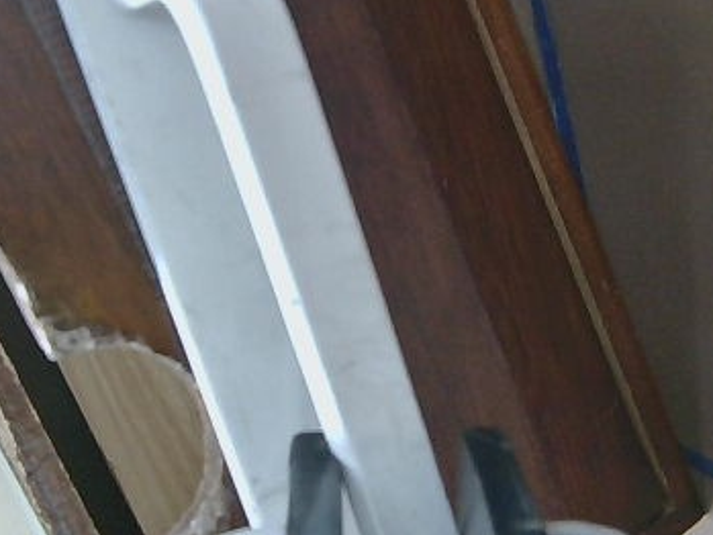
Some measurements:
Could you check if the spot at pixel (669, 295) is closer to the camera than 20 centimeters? no
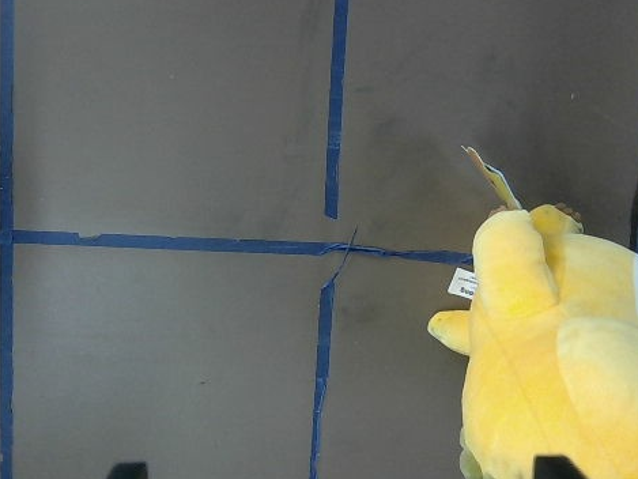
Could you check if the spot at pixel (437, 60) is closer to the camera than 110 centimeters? yes
